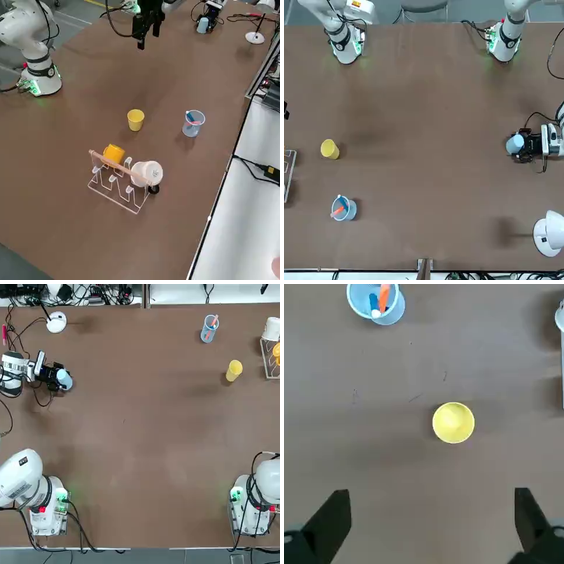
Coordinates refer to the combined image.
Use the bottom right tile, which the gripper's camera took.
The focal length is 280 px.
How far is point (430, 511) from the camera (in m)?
0.610
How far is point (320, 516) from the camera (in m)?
0.113
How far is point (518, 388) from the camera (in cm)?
58.1
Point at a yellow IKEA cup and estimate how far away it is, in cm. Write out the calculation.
Position in the image: (453, 423)
Edges: (432, 423), (474, 423)
Size in the image = 474 - 432 = 42 px
Actual size ~ 8.0 cm
Distance from the camera = focal length * actual size / size in the image = 280 * 8.0 / 42 = 53.3 cm
